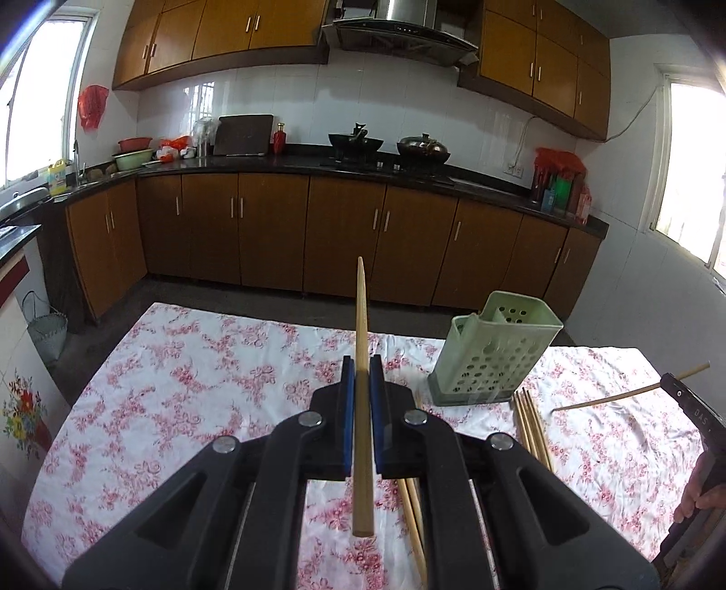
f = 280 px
Prompt: What's the camera depth reading for the green perforated utensil holder at column 490, row 359?
Response: 28.9 centimeters

Prompt: I'd like the distance from the camera to the spot at pixel column 298, row 282.
Response: 154.8 centimeters

Prompt: Need depth of the spot at pixel column 557, row 348 from the camera.
Response: 47.1 centimeters

Prompt: Would you say the floral tablecloth at column 191, row 390 lies more than 13 centimeters from where the camera is? Return a boolean.
Response: true

